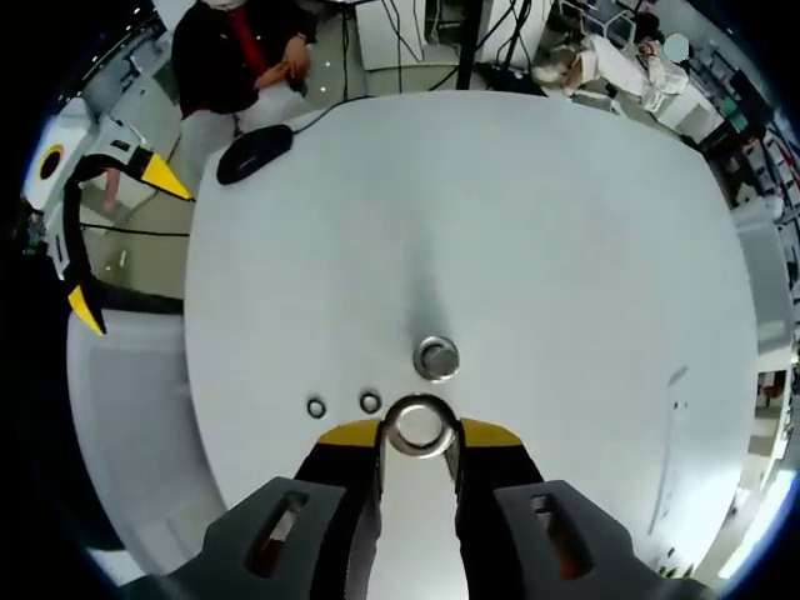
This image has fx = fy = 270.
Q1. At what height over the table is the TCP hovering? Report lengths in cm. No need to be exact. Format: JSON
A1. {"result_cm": 9}

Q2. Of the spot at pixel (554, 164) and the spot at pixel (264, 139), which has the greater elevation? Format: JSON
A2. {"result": "spot at pixel (264, 139)"}

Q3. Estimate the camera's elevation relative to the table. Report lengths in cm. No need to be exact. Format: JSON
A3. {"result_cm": 22}

